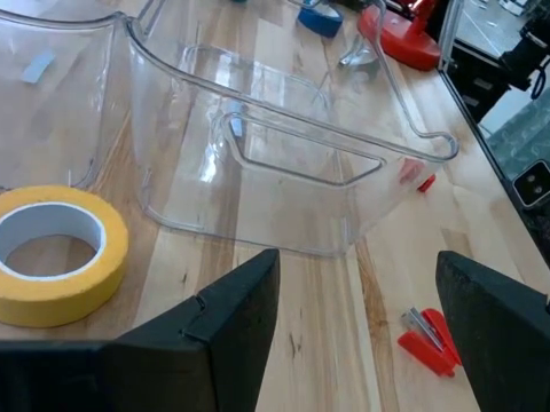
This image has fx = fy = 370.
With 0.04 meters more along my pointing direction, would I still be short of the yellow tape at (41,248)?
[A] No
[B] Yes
[B]
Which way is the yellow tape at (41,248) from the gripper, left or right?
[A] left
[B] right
[A]
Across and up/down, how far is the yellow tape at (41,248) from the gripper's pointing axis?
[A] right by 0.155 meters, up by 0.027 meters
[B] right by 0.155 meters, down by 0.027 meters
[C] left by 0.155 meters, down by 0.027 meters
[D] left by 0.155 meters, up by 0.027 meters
[C]
